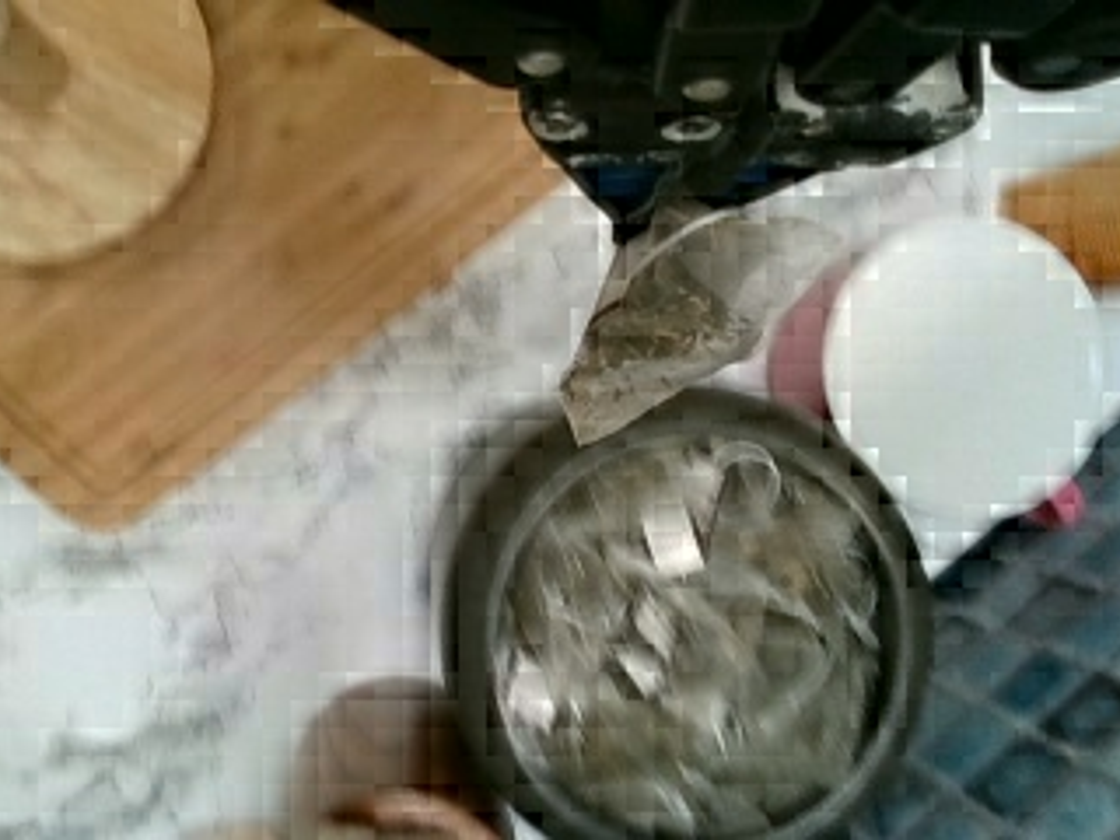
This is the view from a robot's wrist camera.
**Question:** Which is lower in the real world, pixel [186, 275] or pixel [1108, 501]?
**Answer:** Pixel [186, 275]

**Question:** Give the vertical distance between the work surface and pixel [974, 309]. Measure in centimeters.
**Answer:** 8.8 cm

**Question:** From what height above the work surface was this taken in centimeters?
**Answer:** 48.0 cm

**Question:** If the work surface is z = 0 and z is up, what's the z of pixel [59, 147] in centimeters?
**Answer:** 4.3 cm

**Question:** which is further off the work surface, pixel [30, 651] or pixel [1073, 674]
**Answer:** Pixel [1073, 674]

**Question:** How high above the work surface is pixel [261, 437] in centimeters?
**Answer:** 0.0 cm

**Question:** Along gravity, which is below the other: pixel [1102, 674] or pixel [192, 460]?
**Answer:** Pixel [192, 460]

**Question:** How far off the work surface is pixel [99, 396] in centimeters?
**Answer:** 1.5 cm

